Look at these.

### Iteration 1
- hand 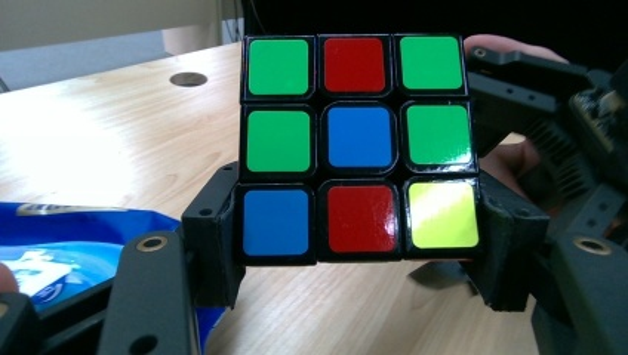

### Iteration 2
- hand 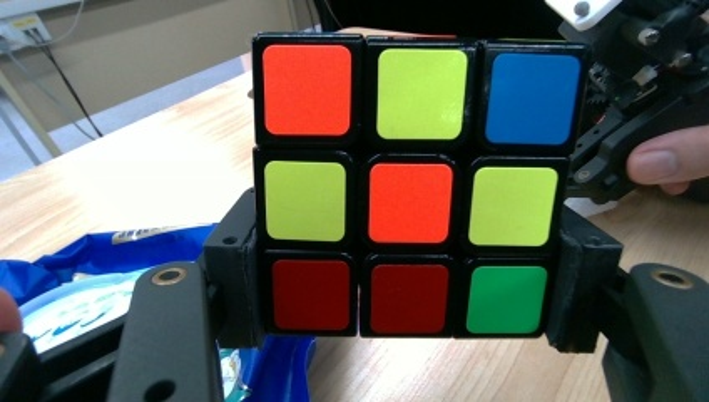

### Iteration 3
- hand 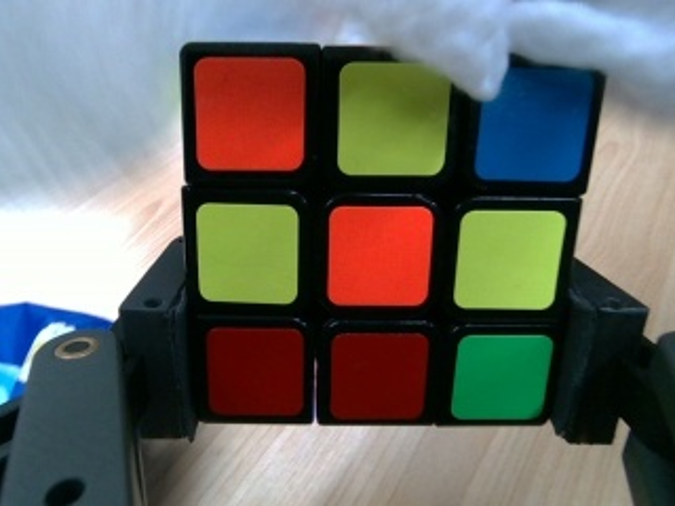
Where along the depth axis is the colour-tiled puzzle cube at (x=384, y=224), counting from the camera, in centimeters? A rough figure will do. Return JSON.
{"answer_cm": 7}

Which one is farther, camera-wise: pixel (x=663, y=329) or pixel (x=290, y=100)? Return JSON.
{"answer": "pixel (x=663, y=329)"}

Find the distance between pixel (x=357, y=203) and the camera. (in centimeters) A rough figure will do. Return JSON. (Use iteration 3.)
{"answer_cm": 7}

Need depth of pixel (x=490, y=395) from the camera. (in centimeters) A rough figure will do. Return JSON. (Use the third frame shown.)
{"answer_cm": 8}

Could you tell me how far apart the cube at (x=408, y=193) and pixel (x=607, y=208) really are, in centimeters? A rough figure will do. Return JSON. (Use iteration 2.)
{"answer_cm": 22}

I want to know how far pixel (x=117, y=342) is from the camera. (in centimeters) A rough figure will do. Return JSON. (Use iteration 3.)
{"answer_cm": 7}

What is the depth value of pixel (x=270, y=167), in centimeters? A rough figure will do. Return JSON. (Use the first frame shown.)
{"answer_cm": 8}

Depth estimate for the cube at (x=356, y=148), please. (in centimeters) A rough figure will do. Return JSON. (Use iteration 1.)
{"answer_cm": 8}

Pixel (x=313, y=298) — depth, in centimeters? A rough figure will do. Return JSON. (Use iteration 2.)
{"answer_cm": 8}

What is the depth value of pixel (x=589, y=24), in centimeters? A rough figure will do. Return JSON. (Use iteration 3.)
{"answer_cm": 7}

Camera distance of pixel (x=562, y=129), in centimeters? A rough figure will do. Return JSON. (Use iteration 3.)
{"answer_cm": 7}

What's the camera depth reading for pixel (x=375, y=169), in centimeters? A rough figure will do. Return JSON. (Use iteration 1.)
{"answer_cm": 8}

